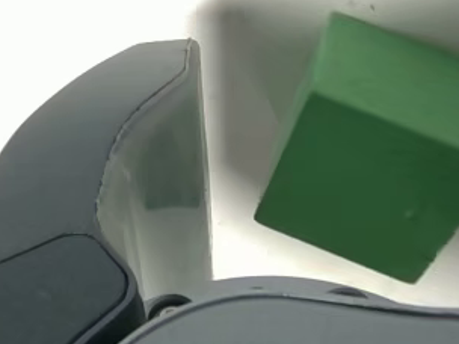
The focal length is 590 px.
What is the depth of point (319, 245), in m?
0.136
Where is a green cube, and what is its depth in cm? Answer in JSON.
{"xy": [387, 147], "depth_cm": 11.7}
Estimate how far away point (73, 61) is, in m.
0.181
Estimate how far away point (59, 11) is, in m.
0.172
